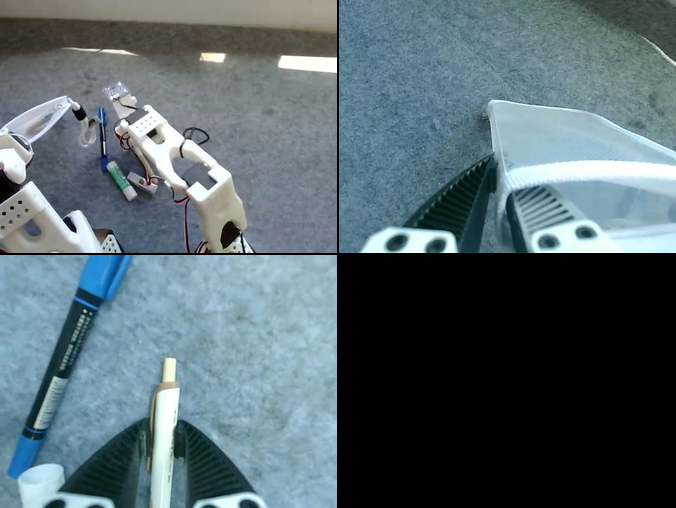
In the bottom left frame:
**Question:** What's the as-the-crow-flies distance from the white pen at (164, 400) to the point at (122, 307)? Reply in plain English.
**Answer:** 48 millimetres

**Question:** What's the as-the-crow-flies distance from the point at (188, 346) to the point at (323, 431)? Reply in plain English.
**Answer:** 79 millimetres

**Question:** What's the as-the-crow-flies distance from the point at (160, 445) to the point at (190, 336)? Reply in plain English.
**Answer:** 54 millimetres

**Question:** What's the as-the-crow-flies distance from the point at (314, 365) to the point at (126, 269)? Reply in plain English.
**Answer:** 98 millimetres

